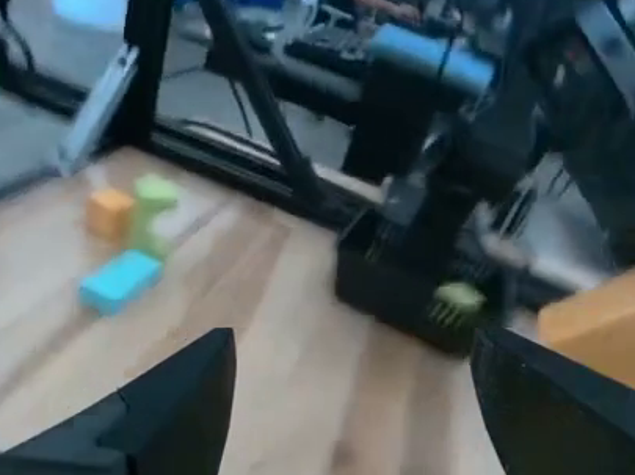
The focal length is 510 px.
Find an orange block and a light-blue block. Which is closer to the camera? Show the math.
Orange block: at (108, 204), depth ≈ 41.0 cm
Light-blue block: at (113, 287), depth ≈ 35.3 cm
Comparison: 35.3 < 41.0
Closer: light-blue block
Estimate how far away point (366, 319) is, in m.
0.44
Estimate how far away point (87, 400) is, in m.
0.29
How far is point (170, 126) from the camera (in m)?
0.61
